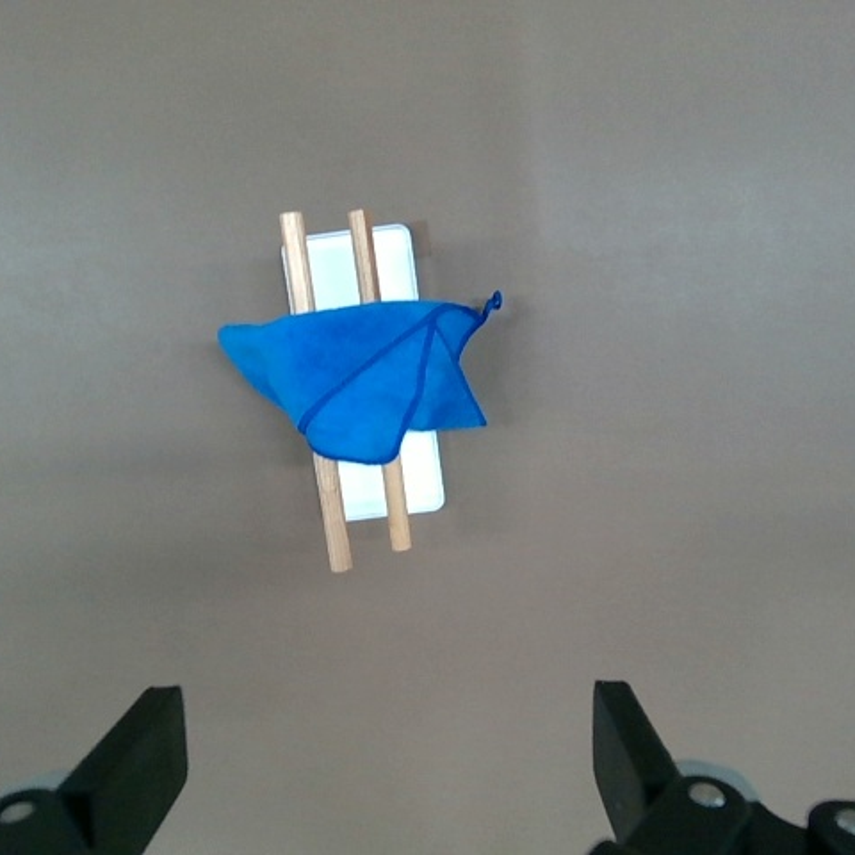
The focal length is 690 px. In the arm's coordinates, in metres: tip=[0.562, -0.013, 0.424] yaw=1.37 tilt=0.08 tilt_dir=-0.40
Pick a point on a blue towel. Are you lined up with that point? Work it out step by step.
Blue towel: at (362, 374)
Going straight down, the gripper lands at: (431, 427)
Error right in the picture ≈ -0.041 m
Error up in the picture ≈ 0.055 m
Picture right, in the arm's axes = (cos(yaw), sin(yaw)) = (cos(1.37), sin(1.37)) = (0.199, 0.980)
Picture up, in the arm's axes = (-sin(yaw), cos(yaw)) = (-0.980, 0.199)
Move = error right · picture right + error up · picture up = -0.041 · (0.199, 0.980) + 0.055 · (-0.980, 0.199) = (-0.062, -0.029) m
Target = tip + move = (0.562, -0.013) + (-0.062, -0.029) = (0.500, -0.042) m
Distance to move = √((-0.062)² + (-0.029)²) = 0.068 m
Lined up (within 0.02 m)? 0.068 ≥ 0.02, so no
